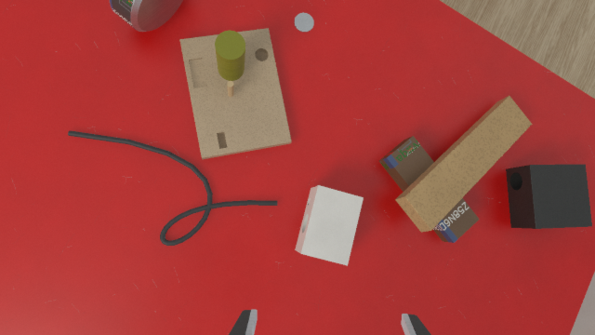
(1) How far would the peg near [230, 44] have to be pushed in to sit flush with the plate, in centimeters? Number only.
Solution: 6.2
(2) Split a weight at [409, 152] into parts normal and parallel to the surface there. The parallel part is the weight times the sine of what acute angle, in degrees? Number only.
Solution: 0
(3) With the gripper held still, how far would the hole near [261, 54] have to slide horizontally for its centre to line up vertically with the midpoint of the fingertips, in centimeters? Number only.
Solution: 21.8
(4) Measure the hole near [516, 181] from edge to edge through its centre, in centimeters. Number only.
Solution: 2.1
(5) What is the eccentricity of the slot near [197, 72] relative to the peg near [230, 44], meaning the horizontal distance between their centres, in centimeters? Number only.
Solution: 3.6
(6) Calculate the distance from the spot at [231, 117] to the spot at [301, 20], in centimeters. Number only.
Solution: 14.6
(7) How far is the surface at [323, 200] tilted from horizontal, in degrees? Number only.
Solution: 0
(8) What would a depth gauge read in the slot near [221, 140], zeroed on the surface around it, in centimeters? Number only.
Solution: 0.7
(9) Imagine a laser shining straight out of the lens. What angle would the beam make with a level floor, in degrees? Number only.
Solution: 79
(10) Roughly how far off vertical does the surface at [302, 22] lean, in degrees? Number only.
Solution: 90
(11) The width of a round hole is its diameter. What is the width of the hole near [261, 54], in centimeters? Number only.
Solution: 1.5
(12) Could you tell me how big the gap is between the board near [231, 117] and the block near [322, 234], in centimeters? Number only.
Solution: 5.5
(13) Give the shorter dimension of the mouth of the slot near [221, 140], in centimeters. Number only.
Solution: 0.8
